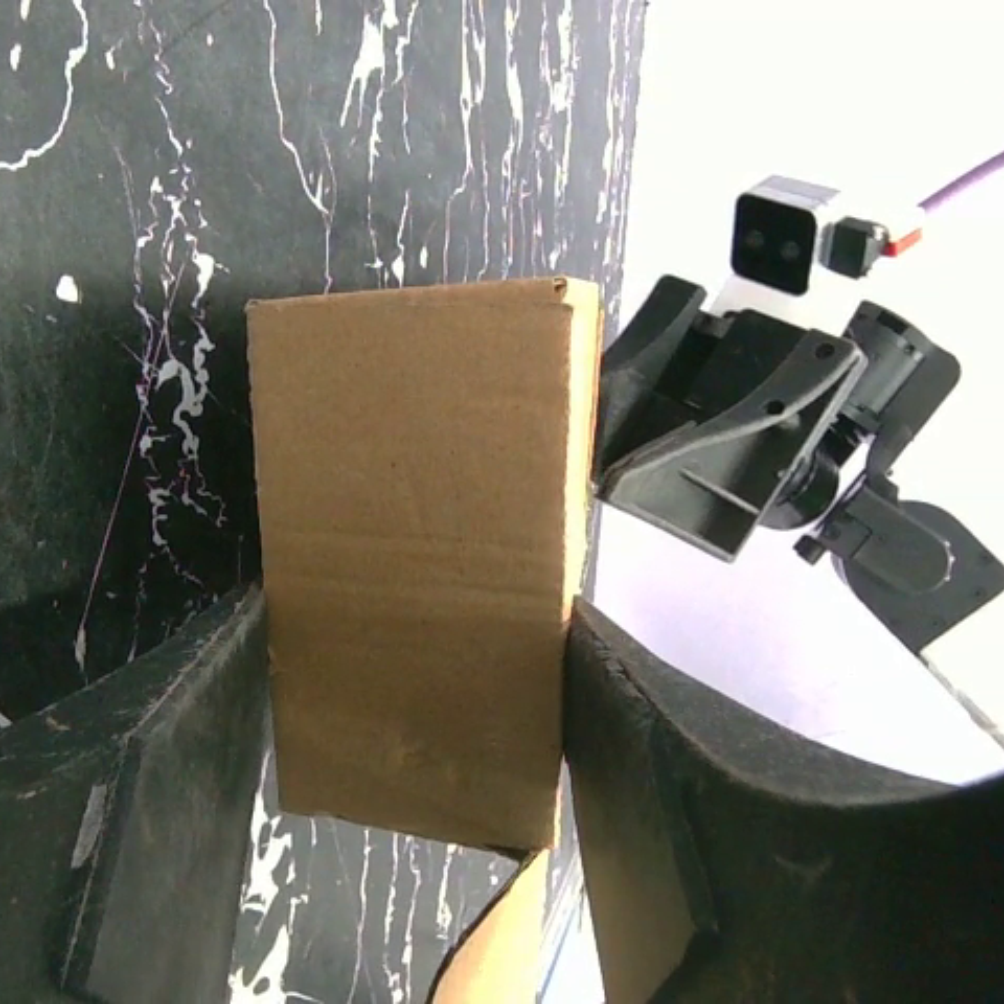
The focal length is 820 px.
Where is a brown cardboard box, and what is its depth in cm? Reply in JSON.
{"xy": [425, 417], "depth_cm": 12.3}
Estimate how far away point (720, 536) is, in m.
0.34
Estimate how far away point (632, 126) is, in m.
0.61
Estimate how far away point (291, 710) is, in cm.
14.2
